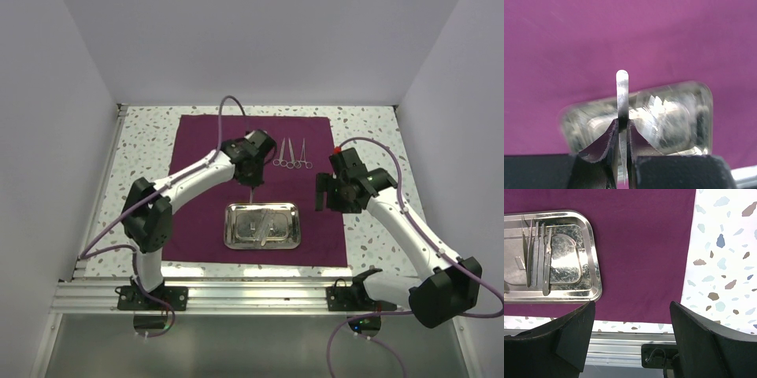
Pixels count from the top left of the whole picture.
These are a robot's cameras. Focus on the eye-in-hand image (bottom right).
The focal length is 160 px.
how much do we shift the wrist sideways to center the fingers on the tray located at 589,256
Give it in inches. left: 2.9 inches
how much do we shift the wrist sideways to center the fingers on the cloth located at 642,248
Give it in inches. right: 0.6 inches
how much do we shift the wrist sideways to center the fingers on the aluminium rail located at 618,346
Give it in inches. left: 1.3 inches
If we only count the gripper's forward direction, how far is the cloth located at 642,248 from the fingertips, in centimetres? ~12.5 centimetres
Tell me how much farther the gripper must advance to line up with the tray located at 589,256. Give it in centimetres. ~12.5 centimetres
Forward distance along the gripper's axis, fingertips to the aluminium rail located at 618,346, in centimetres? ~3.9 centimetres
